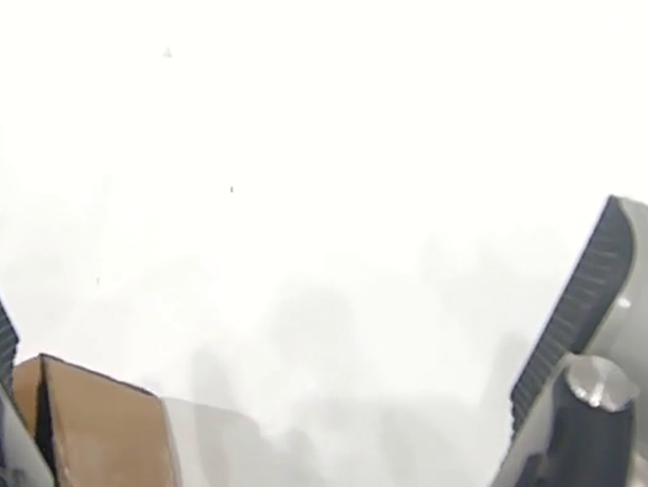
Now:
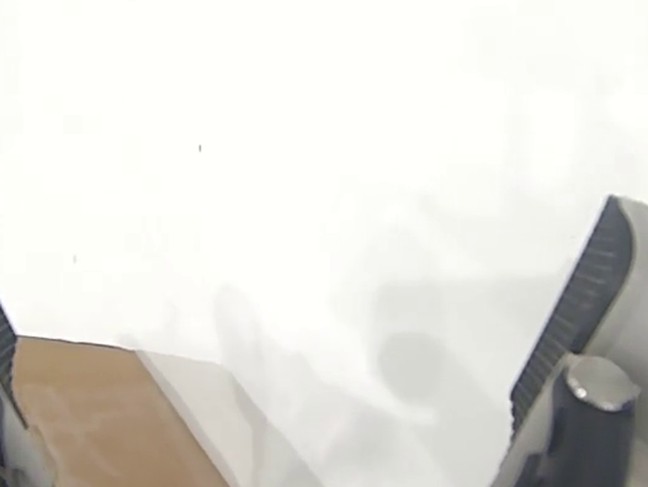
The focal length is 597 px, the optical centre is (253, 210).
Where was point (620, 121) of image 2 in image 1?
[597, 195]
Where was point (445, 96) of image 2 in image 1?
[455, 165]
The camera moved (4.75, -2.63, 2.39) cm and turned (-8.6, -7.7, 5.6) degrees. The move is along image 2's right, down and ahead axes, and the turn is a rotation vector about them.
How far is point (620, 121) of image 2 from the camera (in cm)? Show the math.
Same point in image 1: (597, 195)
Lens distortion: small
With the camera's turn undone = (597, 195) rotated by (8.6, 7.7, -5.6) degrees = (714, 57)
Parallax in x = 714 - 620 = 94 px
Pixels from centre = 714 - 253 = 461 px
Depth = (focal length * move right - pixels from centre * move ahead) / parallax = (597 * 4.75 - 461 * 2.39) / 94 = (2835.75 - 1101.79) / 94 = 1733.96 / 94 = 18.4 cm
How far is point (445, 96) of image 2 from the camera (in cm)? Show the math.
Same point in image 1: (455, 165)
Lens distortion: small
With the camera's turn undone = (455, 165) rotated by (8.6, 7.7, -5.6) degrees = (546, 42)
Parallax in x = 546 - 445 = 101 px
Pixels from centre = 546 - 253 = 293 px
Depth = (focal length * move right - pixels from centre * move ahead) / parallax = (597 * 4.75 - 293 * 2.39) / 101 = (2835.75 - 700.27) / 101 = 2135.48 / 101 = 21.1 cm
